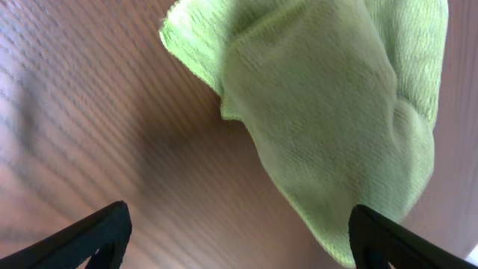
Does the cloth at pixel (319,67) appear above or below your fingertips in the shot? In the shot, the cloth at pixel (319,67) is above the fingertips.
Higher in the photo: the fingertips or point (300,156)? In the photo, point (300,156) appears higher than the fingertips.
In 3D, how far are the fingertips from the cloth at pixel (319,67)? The gap is 7.6 centimetres.
